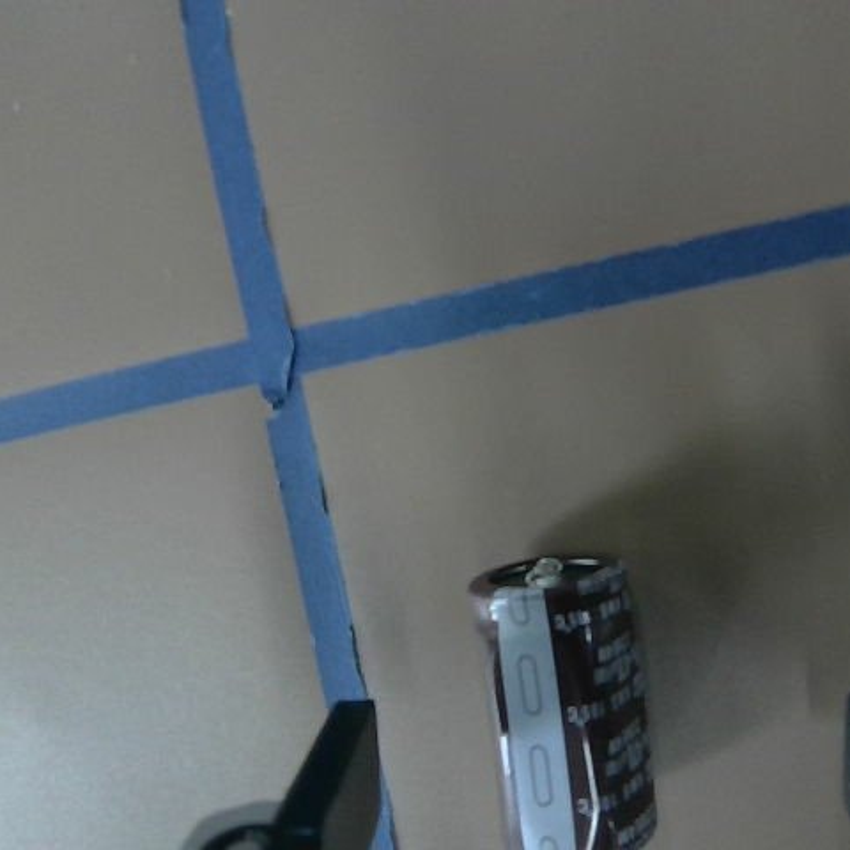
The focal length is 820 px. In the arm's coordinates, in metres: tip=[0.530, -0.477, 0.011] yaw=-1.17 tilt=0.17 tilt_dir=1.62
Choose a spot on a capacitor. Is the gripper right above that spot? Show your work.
Capacitor: pixel (555, 615)
Spot straight below the gripper: (604, 722)
Offset right in the image ≈ -0.007 m
Offset up in the image ≈ 0.026 m
Image right, in the arm's axes = (cos(yaw), sin(yaw)) = (cos(-1.17), sin(-1.17)) = (0.390, -0.921)
Image up, in the arm's axes = (-sin(yaw), cos(yaw)) = (0.921, 0.390)
Move = offset right × image right + offset up × image up = -0.007 × (0.390, -0.921) + 0.026 × (0.921, 0.390) = (0.021, 0.017) m
Target = tip + move = (0.530, -0.477) + (0.021, 0.017) = (0.551, -0.460) m
Length of the move = √(0.021² + 0.017²) = 0.027 m
Lined up (within 0.02 m)? 0.027 ≥ 0.02, so no
